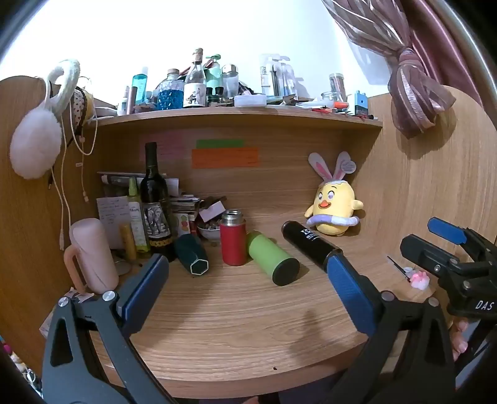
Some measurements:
Operator: Is the black cup at pixel (309, 242) found to the left or right of the red cup at pixel (232, 238) in this wrist-cam image?
Robot: right
Operator: Express, in the camera's frame, the shift needed to bring the green cup at pixel (272, 259) to the location of the red cup at pixel (232, 238): left/right, up/down, forward/back. In cm, please.
Robot: left by 8.3 centimetres; up by 3.3 centimetres; forward by 5.0 centimetres
Operator: At a 3 centimetres opening, is the red cup at pixel (232, 238) narrow enough for the gripper fingers?
Robot: nope
Operator: To reach the green cup at pixel (272, 259), which way would the teal cup at pixel (191, 254) need to slide across the image, right or left?
Robot: right
